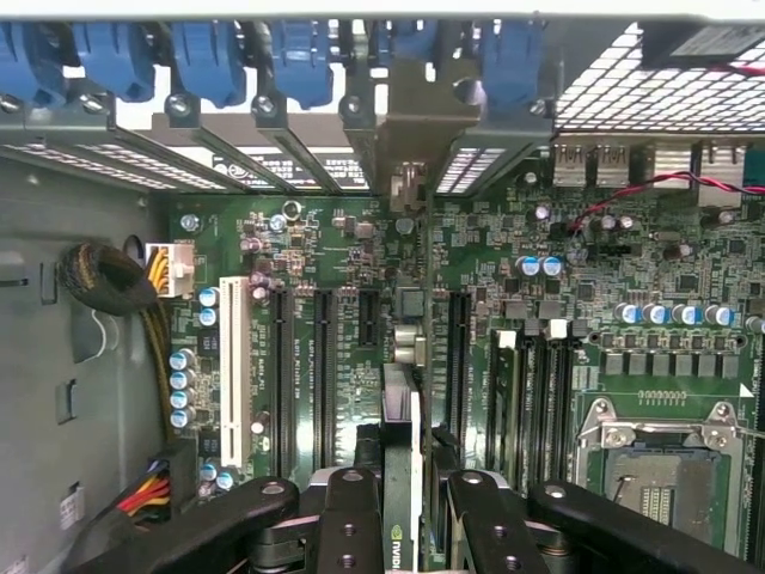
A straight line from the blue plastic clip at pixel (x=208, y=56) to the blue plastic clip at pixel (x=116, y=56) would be 19 mm long.
